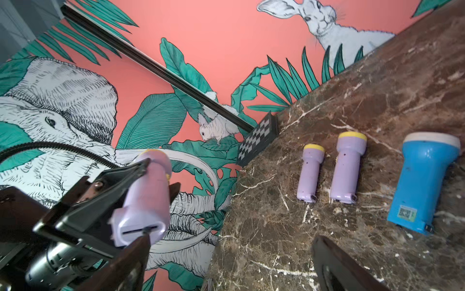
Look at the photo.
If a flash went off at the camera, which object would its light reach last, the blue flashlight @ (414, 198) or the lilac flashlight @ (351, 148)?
The lilac flashlight.
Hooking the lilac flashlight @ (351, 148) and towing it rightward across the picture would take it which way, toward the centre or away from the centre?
Away from the centre.
